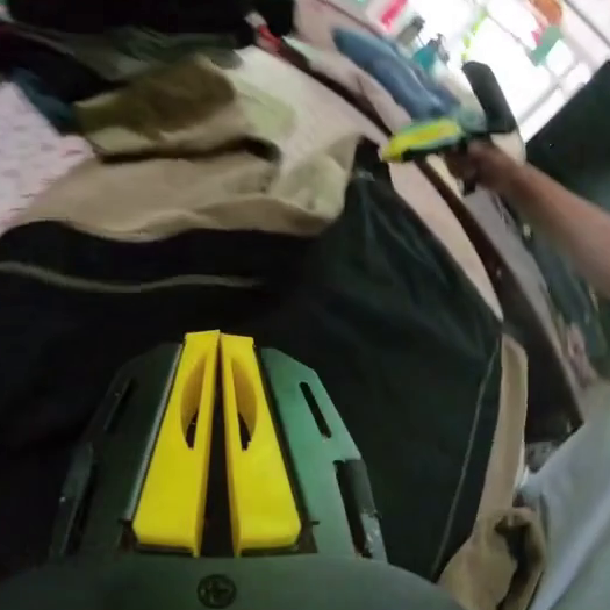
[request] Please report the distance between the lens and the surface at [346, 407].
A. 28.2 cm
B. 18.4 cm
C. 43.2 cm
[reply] A
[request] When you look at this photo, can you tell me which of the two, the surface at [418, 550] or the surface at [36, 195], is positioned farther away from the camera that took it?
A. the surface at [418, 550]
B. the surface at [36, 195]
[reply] A
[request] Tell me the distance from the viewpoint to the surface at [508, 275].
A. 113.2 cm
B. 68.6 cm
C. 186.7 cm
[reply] B
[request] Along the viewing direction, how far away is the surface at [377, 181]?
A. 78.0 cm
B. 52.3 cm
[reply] B
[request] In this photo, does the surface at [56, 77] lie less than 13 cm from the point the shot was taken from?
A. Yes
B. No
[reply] B
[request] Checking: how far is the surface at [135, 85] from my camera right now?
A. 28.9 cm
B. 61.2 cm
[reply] A
